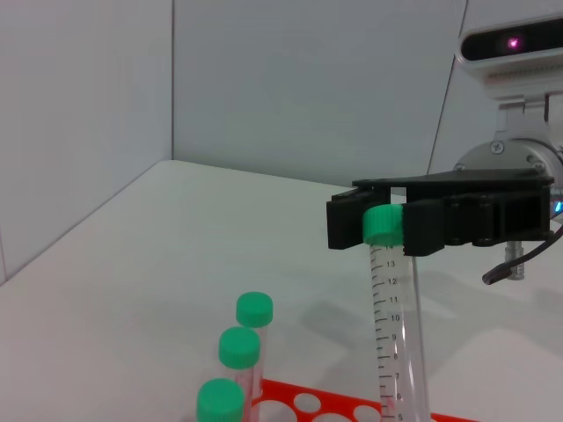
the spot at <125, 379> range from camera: 15.7 in
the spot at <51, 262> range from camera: 20.6 in
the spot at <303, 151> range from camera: 30.8 in
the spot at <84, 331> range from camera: 17.3 in
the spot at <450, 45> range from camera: 27.2 in
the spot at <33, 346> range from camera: 16.5 in
